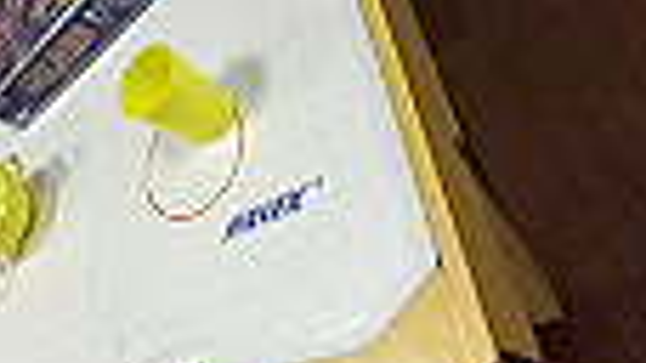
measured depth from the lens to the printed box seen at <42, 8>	23 in
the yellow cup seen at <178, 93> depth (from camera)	15 in
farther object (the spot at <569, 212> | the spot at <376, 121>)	the spot at <569, 212>
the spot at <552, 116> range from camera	42 in
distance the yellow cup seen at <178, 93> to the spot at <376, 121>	6 in
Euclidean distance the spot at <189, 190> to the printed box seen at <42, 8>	13 in
